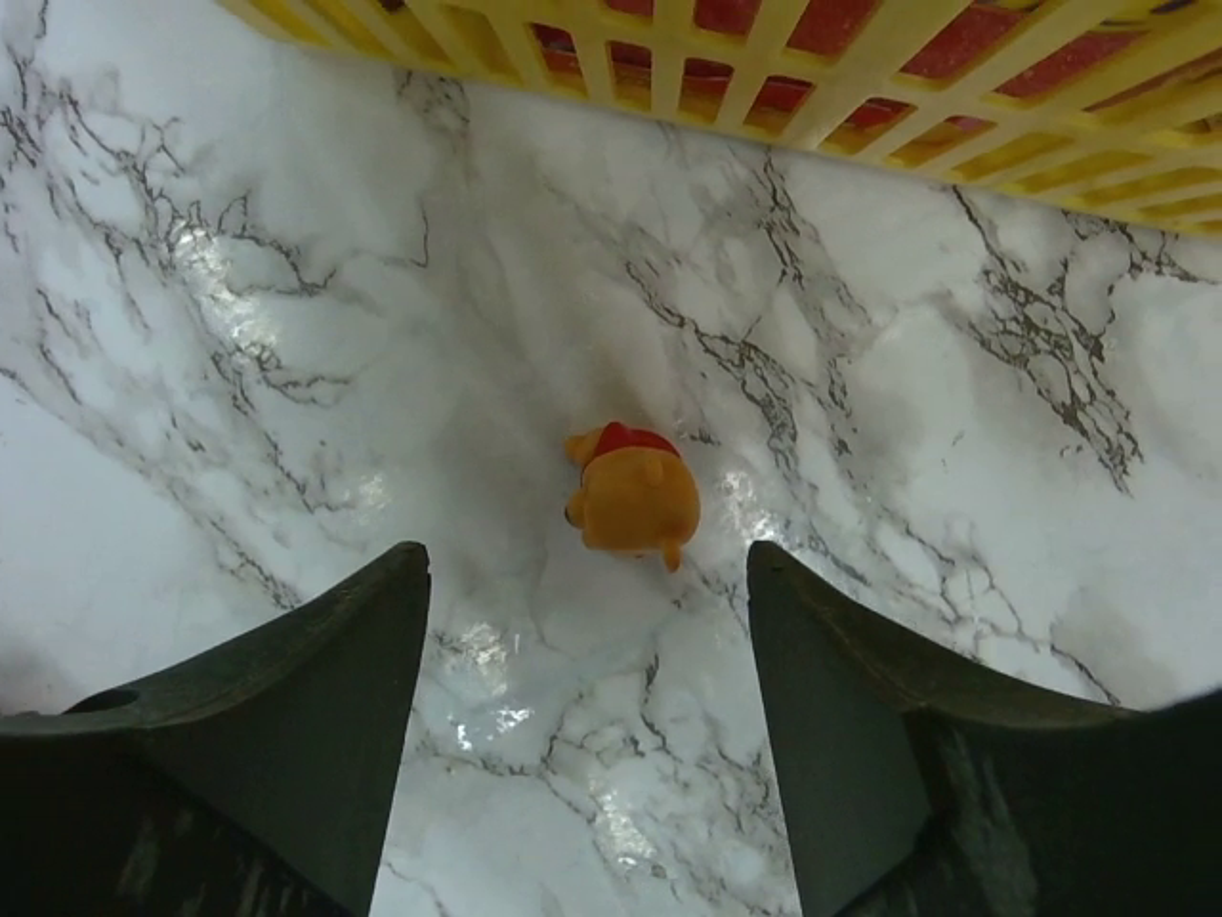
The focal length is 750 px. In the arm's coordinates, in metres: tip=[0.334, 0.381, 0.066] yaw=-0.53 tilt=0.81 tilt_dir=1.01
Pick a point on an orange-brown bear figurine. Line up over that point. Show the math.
Orange-brown bear figurine: at (634, 505)
Spot straight below the gripper: (586, 553)
Offset right in the picture ≈ 0.010 m
Offset up in the picture ≈ 0.011 m
Picture right, in the arm's axes = (cos(yaw), sin(yaw)) = (cos(-0.53), sin(-0.53)) = (0.863, -0.506)
Picture up, in the arm's axes = (-sin(yaw), cos(yaw)) = (0.506, 0.863)
Move = offset right · picture right + offset up · picture up = 0.010 · (0.863, -0.506) + 0.011 · (0.506, 0.863) = (0.014, 0.004) m
Target = tip + move = (0.334, 0.381) + (0.014, 0.004) = (0.348, 0.385) m
Length of the move = √(0.014² + 0.004²) = 0.015 m
Lined up already (within 0.02 m)? 0.015 < 0.02, so yes
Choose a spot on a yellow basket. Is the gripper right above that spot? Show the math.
Yellow basket: at (1083, 104)
Spot straight below the gripper: (586, 553)
Offset right in the picture ≈ 0.079 m
Offset up in the picture ≈ 0.077 m
Picture right, in the arm's axes = (cos(yaw), sin(yaw)) = (cos(-0.53), sin(-0.53)) = (0.863, -0.506)
Picture up, in the arm's axes = (-sin(yaw), cos(yaw)) = (0.506, 0.863)
Move = offset right · picture right + offset up · picture up = 0.079 · (0.863, -0.506) + 0.077 · (0.506, 0.863) = (0.107, 0.026) m
Target = tip + move = (0.334, 0.381) + (0.107, 0.026) = (0.441, 0.407) m
Length of the move = √(0.107² + 0.026²) = 0.110 m
Lined up (within 0.02 m)? 0.110 ≥ 0.02, so no
